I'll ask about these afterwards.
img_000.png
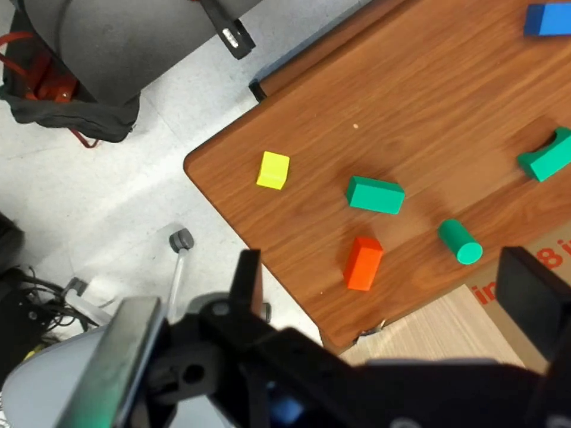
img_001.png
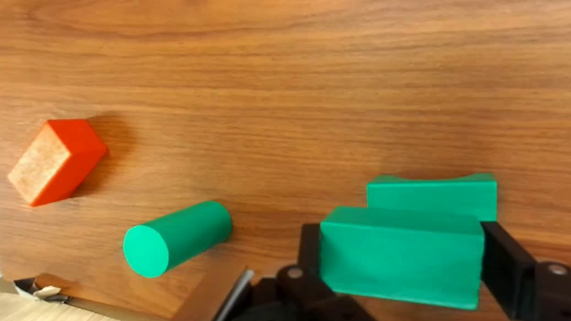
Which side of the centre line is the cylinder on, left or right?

Left

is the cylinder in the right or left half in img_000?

Right

